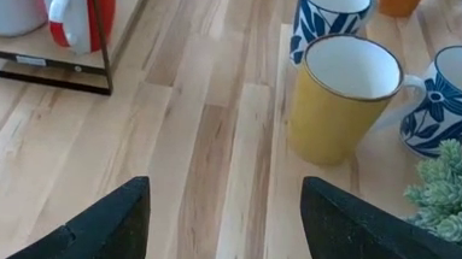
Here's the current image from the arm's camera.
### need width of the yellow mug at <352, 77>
That'd be about 13.4 cm.

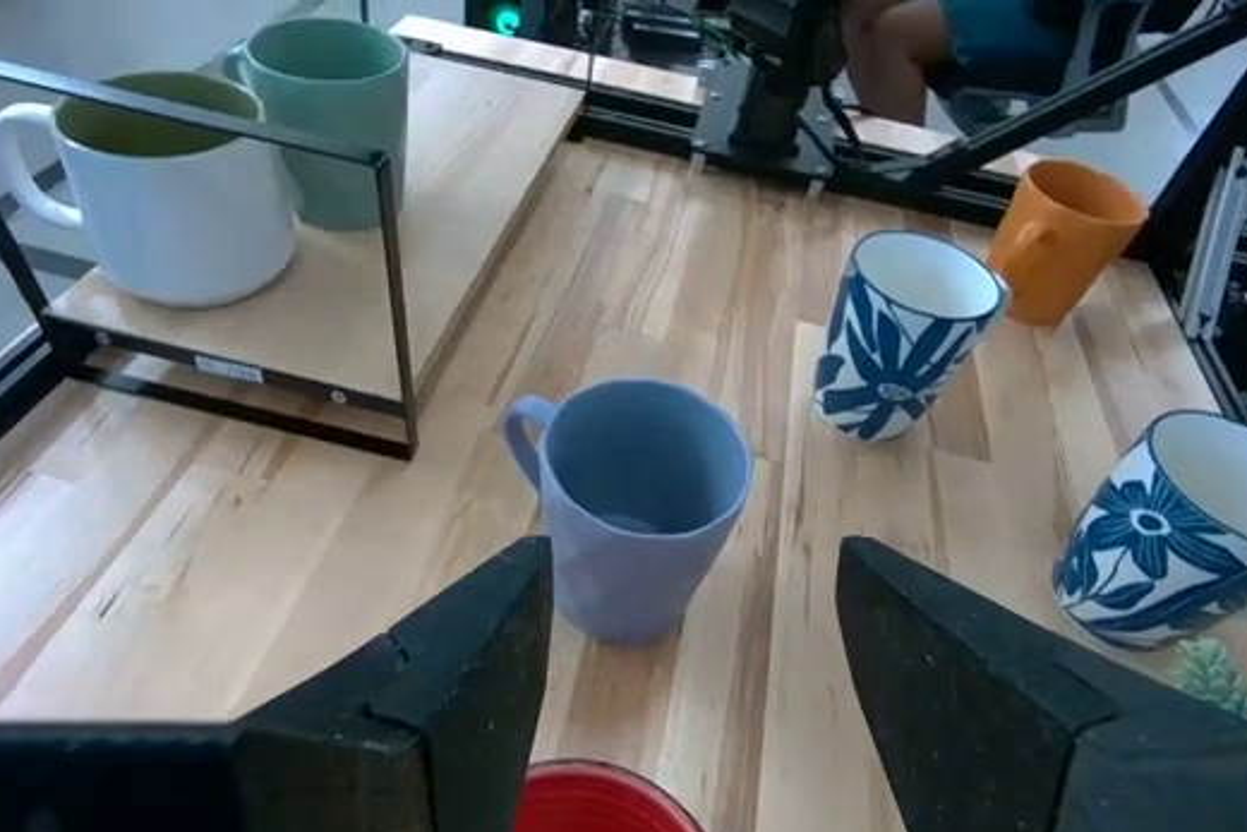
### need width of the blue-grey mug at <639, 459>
That'd be about 8.8 cm.

